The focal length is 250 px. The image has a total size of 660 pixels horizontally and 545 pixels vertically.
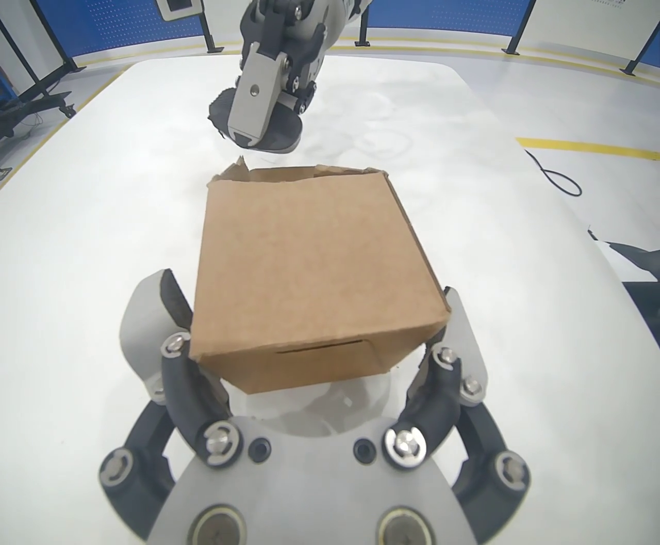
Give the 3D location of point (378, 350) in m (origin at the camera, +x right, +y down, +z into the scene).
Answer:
(0.023, 0.027, 0.092)

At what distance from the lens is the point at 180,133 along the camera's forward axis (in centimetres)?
28.6

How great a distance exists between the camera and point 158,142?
10.84 inches

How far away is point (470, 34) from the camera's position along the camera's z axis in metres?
2.267

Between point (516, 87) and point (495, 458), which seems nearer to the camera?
point (495, 458)

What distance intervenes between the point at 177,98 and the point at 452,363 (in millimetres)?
454

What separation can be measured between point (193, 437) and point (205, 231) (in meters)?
0.071

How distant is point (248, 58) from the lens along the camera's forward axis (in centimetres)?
13.2

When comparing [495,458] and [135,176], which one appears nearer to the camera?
[495,458]

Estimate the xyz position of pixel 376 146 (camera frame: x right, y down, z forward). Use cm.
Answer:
(6.9, -14.8, 27.6)

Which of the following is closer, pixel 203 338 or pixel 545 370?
pixel 203 338

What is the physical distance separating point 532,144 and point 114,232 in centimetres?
196.4

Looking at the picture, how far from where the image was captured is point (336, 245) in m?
0.094

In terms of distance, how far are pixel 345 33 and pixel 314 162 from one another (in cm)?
291.9

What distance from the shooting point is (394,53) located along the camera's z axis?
2.130 metres

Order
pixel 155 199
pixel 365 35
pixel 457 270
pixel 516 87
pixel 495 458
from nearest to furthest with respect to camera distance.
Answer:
pixel 495 458 < pixel 457 270 < pixel 155 199 < pixel 516 87 < pixel 365 35

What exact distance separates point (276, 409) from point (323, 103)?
1.209ft

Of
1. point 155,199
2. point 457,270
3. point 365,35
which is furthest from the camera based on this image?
point 365,35

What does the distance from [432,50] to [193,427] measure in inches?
128.93

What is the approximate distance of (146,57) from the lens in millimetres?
2242

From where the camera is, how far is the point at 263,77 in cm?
13.5

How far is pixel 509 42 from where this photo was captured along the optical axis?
2.267 m

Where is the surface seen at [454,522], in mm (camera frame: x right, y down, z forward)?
(28, 49, 46)
